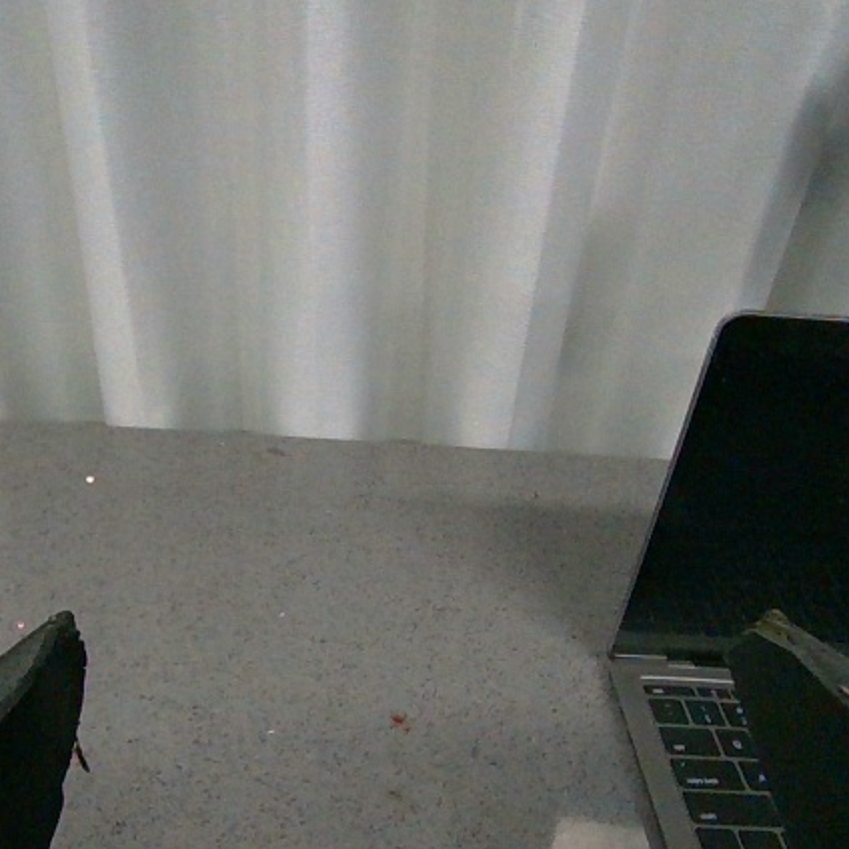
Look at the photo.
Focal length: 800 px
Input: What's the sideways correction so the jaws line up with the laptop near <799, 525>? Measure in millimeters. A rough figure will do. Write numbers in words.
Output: Two hundred ten millimetres right
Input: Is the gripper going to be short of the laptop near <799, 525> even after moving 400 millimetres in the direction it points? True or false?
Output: False
